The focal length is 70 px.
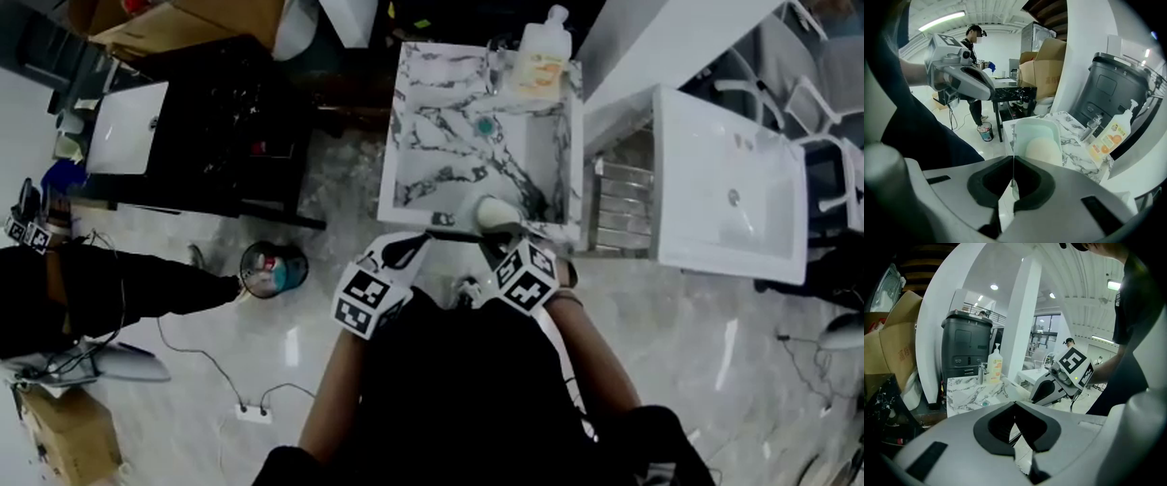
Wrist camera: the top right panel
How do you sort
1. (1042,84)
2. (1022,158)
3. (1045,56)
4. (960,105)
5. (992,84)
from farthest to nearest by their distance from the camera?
(960,105) → (1042,84) → (1045,56) → (992,84) → (1022,158)

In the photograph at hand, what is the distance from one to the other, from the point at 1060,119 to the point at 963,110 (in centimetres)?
237.8

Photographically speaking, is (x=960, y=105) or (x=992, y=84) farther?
(x=960, y=105)

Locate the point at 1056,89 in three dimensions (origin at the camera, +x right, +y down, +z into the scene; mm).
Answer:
(566, -435, 856)

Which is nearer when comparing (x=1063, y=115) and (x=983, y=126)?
(x=1063, y=115)

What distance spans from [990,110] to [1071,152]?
186.6 centimetres

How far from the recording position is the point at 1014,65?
2475mm

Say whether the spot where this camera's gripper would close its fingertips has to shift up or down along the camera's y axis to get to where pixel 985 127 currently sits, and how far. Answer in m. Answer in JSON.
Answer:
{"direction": "down", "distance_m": 0.067}

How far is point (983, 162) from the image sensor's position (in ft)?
0.25

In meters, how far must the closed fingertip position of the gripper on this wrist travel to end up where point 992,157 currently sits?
1.05

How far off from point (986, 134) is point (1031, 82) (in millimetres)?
1018

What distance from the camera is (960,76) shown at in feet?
0.28

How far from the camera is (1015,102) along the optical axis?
1.40 metres

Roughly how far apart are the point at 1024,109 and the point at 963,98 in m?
1.23

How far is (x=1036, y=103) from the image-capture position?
122.3cm

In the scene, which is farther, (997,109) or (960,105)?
(960,105)

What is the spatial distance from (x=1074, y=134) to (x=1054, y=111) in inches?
21.44

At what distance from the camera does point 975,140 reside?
117.6 cm

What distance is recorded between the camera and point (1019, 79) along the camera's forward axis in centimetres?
109.7

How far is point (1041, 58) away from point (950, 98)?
2.788 ft

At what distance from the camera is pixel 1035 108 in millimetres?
1323

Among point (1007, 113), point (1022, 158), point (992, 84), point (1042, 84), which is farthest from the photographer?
point (1007, 113)

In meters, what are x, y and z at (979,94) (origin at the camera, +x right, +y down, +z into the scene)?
(-0.058, -0.043, 0.105)

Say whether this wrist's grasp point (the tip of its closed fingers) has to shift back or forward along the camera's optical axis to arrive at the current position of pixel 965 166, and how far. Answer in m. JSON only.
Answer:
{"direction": "back", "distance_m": 0.048}

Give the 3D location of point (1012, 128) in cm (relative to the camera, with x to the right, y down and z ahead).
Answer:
(-1.2, 3.6, 31.5)

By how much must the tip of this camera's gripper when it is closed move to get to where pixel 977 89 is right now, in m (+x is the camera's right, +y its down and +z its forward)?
(-0.053, -0.103, -0.007)

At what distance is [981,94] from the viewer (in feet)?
0.35
